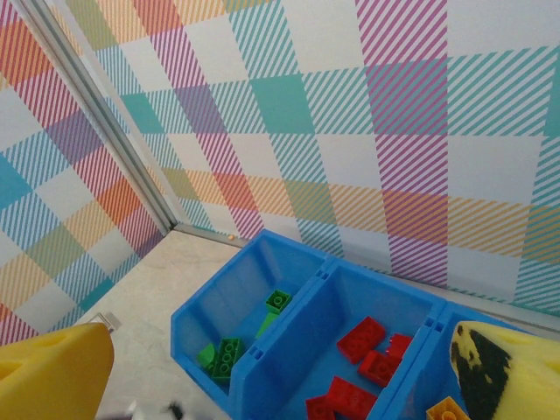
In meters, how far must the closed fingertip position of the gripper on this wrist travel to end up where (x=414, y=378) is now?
0.300

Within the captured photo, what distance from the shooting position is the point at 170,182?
0.819m

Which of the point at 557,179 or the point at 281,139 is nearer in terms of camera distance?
the point at 557,179

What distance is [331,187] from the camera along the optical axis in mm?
547

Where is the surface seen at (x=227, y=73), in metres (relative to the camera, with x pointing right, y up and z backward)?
(-0.071, 0.204, -0.509)

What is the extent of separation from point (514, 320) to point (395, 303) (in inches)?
7.49

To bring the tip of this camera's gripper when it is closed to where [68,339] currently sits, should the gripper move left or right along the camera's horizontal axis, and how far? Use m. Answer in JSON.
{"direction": "left", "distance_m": 0.049}

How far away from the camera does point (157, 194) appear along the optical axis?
2.885ft

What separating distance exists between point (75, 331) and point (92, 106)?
774mm

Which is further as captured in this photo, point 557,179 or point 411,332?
point 411,332

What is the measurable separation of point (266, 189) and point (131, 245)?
1.455ft

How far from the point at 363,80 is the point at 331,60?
4.6 cm

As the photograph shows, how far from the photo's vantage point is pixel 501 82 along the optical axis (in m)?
0.332

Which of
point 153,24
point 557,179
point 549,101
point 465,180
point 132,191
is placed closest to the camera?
point 549,101

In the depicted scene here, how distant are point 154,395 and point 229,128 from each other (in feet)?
1.459

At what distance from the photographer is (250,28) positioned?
0.440m

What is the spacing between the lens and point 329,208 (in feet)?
1.897

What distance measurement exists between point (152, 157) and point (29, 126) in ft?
0.778

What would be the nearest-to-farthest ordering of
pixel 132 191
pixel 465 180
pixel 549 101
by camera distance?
pixel 549 101 < pixel 465 180 < pixel 132 191

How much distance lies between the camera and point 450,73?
1.150 feet

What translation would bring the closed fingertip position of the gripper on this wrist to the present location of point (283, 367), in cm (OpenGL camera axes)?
(0.8, -16.3, -34.0)

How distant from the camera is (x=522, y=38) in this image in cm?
30.3

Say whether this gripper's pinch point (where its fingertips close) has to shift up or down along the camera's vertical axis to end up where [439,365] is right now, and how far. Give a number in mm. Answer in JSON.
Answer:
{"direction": "down", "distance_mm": 134}

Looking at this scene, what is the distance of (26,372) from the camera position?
2.57 inches

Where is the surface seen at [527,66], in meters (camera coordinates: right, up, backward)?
(0.231, 0.133, -0.313)

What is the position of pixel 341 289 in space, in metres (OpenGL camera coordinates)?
(0.093, -0.110, -0.486)

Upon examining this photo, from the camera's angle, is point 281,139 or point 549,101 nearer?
point 549,101
